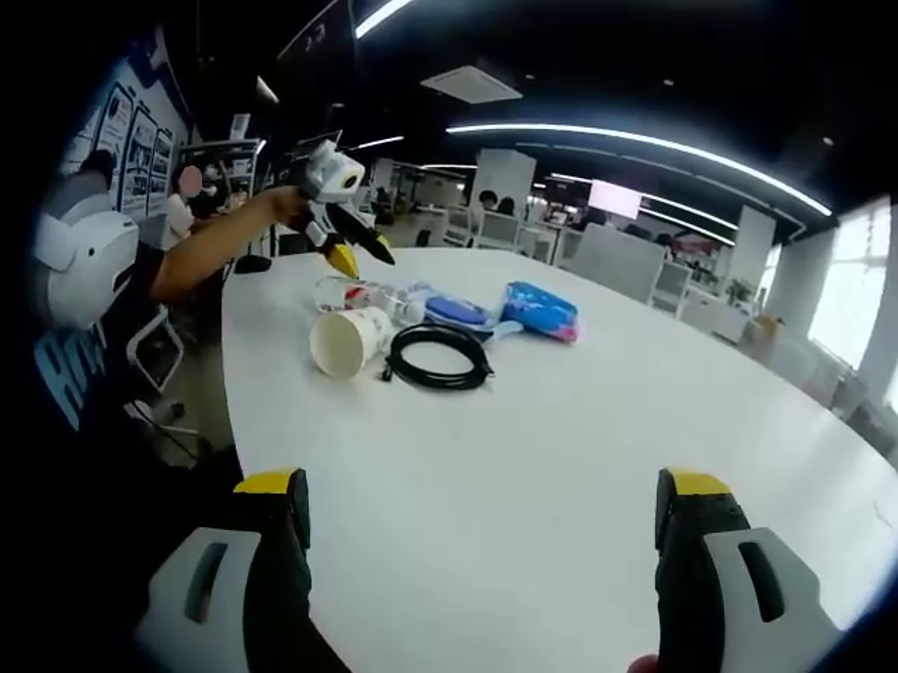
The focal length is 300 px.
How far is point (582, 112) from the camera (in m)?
2.87
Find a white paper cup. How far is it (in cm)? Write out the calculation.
Pixel: (347, 337)
Endpoints: (347, 311), (356, 374)
Size in pixels = √((356 − 347)² + (374 − 311)²) = 64 px
True size ≈ 6.5 cm
Distance = focal length × true size ÷ size in pixels = 300 × 6.5 ÷ 64 = 30.5 cm
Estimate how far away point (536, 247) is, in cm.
318.8
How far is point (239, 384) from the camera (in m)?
0.24
